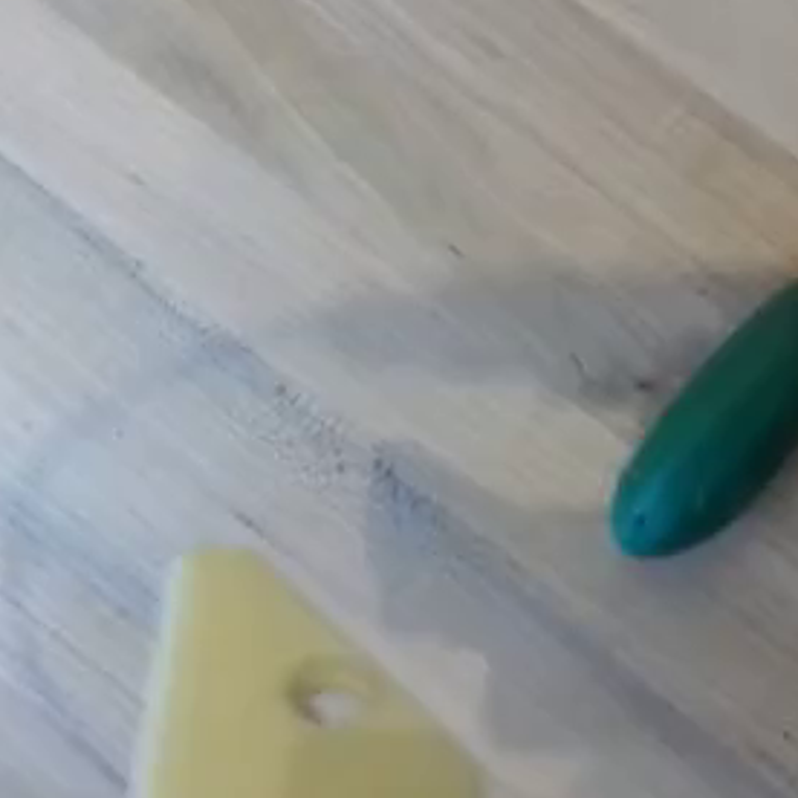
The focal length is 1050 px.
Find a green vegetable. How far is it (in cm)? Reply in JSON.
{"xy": [738, 412], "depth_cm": 27.3}
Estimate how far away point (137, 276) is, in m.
0.345
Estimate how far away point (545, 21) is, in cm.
32.6
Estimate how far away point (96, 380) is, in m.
0.344
